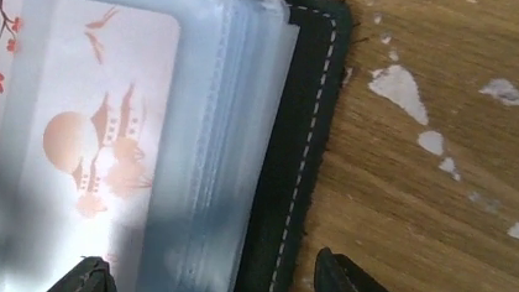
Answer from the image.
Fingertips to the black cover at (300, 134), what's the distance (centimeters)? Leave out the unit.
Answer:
3.4
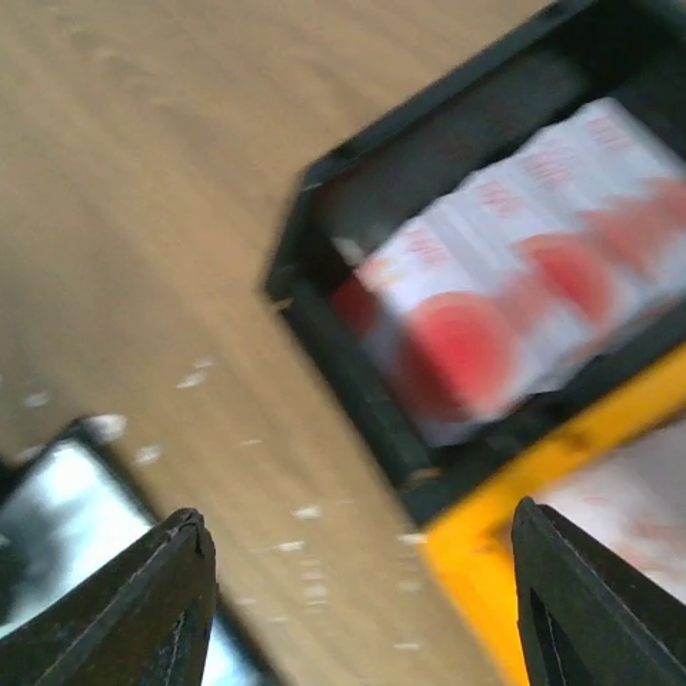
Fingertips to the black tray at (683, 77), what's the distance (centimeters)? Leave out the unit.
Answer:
20.6
